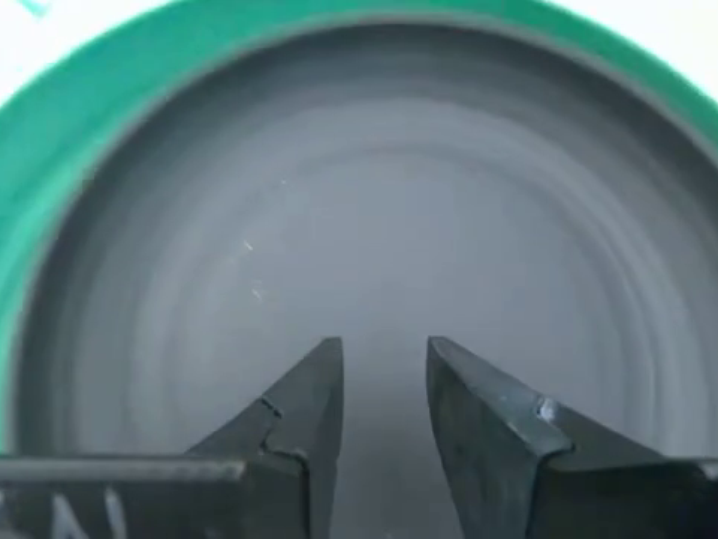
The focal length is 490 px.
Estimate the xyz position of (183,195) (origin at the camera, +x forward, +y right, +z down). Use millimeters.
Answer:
(149, -55, -23)

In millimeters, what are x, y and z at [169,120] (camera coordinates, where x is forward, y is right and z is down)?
(150, -60, -47)

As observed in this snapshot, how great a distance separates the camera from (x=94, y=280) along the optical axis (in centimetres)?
13.9

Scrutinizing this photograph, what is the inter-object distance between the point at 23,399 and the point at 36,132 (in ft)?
0.257

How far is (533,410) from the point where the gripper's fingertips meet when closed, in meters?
0.043

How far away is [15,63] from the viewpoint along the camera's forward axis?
0.225m

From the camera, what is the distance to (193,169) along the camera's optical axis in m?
0.151

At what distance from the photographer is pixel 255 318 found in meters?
0.144

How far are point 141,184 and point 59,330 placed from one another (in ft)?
0.160

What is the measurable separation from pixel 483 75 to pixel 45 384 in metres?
0.157

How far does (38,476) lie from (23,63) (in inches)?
10.33

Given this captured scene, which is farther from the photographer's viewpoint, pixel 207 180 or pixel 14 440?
pixel 207 180

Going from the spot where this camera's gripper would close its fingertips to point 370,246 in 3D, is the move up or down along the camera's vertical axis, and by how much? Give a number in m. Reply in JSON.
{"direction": "up", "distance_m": 0.026}

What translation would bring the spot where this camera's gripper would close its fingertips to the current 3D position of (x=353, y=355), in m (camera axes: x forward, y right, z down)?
(0.032, -0.007, 0.006)

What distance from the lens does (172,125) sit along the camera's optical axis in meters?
0.150

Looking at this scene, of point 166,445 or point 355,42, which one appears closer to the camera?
point 166,445

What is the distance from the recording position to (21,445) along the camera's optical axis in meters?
0.121

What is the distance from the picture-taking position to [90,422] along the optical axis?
127 mm

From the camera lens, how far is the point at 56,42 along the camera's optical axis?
0.745 feet

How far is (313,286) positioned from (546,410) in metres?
0.088

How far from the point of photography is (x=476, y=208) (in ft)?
0.505

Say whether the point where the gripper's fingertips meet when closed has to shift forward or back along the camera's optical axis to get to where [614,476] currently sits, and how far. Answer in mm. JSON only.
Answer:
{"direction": "back", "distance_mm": 63}

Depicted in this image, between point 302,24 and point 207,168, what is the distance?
0.054 meters

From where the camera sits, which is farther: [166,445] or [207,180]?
[207,180]

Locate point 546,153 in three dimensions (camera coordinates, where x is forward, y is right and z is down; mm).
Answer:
(154, 58, -36)
